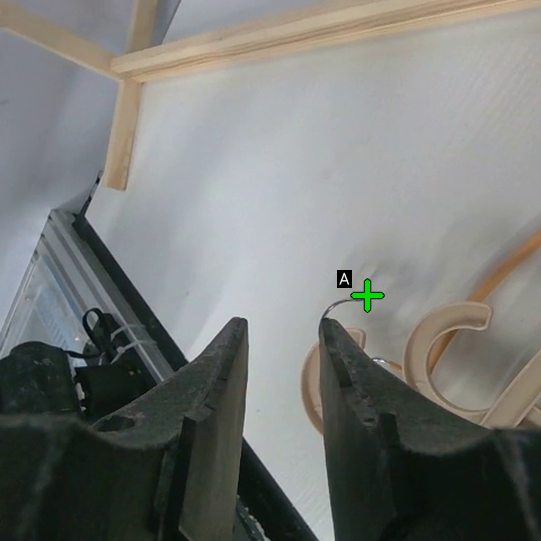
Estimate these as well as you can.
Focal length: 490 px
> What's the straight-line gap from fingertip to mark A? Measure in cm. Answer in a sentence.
Measured at the fingertips, my distance to mark A is 22.7 cm.
